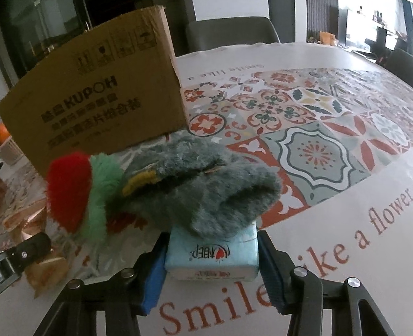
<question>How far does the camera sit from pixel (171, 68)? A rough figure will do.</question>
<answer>Roughly 17 cm from the viewpoint.</answer>
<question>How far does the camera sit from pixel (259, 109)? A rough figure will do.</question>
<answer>Roughly 25 cm from the viewpoint.</answer>
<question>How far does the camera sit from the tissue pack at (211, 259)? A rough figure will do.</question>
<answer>Roughly 9 cm from the viewpoint.</answer>
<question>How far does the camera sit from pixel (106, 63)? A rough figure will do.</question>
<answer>Roughly 15 cm from the viewpoint.</answer>
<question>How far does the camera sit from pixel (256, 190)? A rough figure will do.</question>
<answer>Roughly 9 cm from the viewpoint.</answer>
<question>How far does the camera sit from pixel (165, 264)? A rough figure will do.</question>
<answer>Roughly 9 cm from the viewpoint.</answer>
